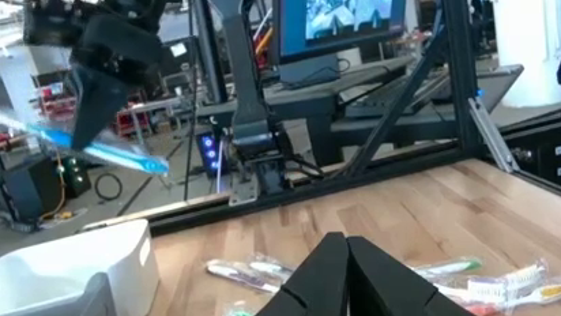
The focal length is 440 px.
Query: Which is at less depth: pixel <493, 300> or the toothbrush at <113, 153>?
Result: pixel <493, 300>
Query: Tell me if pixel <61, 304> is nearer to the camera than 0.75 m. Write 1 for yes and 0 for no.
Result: 1
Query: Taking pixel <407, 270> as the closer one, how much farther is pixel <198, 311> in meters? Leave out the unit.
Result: 0.404
